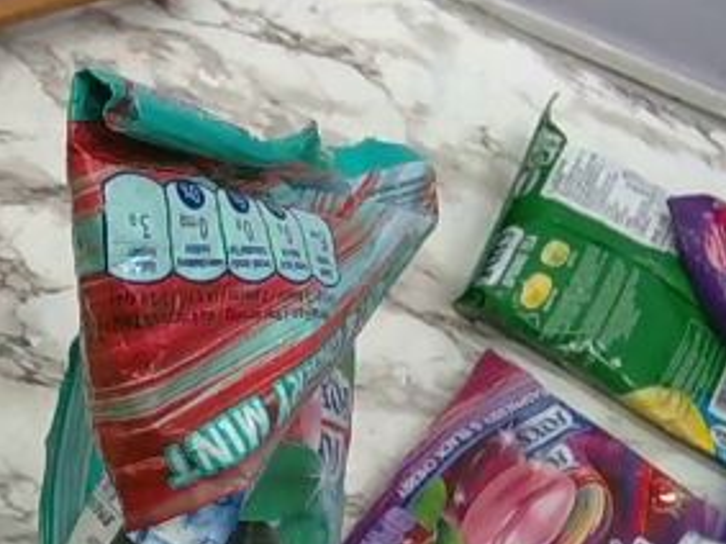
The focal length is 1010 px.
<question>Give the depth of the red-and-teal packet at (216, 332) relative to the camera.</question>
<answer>Around 11.7cm.</answer>
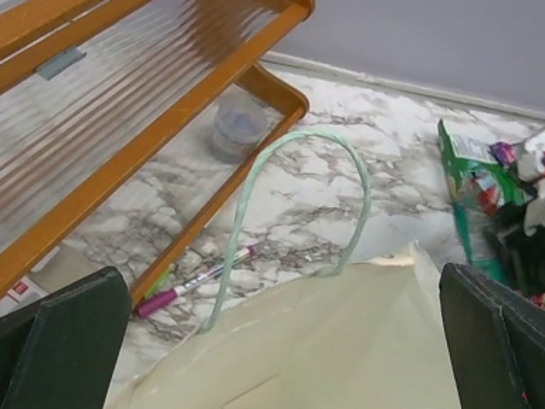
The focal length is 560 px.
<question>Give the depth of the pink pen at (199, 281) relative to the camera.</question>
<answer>Around 57.3cm.</answer>
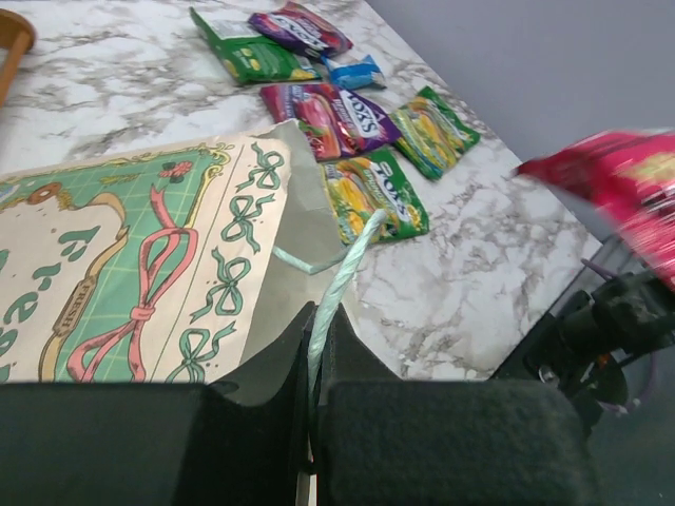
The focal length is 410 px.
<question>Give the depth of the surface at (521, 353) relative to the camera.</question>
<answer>Around 51.7cm.</answer>
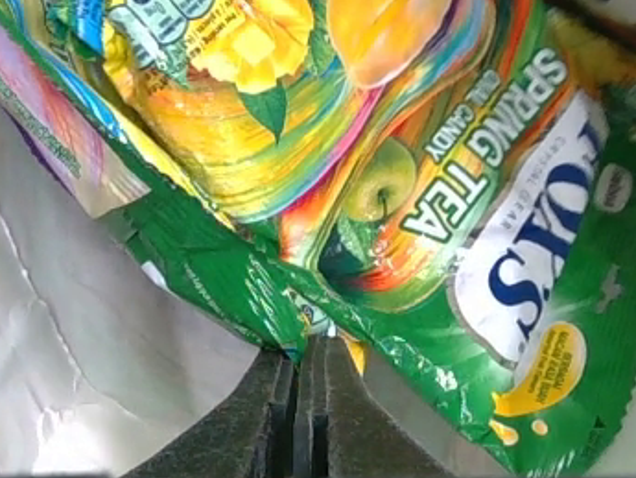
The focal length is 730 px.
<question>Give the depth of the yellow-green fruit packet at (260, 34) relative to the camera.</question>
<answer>Around 14.9cm.</answer>
